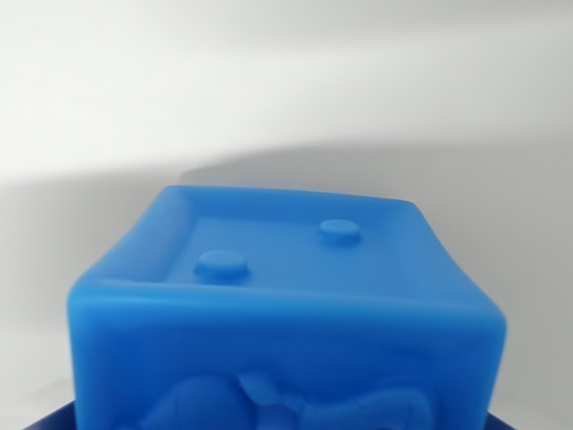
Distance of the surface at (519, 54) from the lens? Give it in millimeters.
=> Estimated at 109 millimeters.
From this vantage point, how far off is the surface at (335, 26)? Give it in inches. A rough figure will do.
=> Maybe 4 inches.
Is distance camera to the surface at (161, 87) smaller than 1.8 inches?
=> No.
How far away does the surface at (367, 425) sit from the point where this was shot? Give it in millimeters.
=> The camera is 73 millimeters from the surface at (367, 425).
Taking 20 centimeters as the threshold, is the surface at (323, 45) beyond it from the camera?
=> No.
